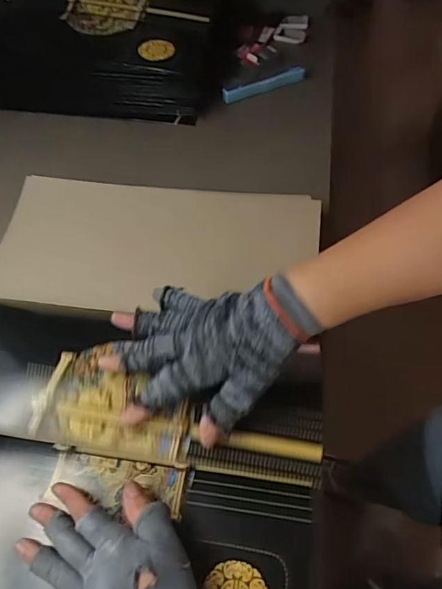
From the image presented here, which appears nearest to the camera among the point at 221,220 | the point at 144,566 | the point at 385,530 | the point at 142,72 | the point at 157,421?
the point at 144,566

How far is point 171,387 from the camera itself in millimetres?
363

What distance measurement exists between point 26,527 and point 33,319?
20.5 cm

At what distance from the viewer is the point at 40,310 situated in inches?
20.11

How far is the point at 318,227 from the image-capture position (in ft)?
1.893

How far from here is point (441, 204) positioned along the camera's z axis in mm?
337

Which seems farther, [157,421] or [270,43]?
[270,43]

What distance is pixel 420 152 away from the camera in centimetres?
153.3

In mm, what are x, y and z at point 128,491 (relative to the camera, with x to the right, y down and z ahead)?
(-79, 169, 397)

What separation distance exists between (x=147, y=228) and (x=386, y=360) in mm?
515

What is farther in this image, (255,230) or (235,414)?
(255,230)

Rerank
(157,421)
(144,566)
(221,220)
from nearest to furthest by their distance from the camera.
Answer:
(144,566) → (157,421) → (221,220)

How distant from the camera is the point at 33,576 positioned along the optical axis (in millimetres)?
394

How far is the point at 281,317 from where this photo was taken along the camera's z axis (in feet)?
1.171

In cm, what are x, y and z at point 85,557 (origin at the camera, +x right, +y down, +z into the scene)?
(-10.9, 21.2, 37.5)

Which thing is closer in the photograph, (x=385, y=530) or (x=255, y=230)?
(x=255, y=230)

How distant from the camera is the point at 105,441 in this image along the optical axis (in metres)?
0.375

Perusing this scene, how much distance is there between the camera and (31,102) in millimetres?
779

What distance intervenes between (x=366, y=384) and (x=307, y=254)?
383 millimetres

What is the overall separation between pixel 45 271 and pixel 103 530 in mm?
352

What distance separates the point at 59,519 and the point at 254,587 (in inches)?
6.74

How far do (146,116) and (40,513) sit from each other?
2.013 ft

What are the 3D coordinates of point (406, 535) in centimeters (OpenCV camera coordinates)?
(42.2, 54.7, 105.5)
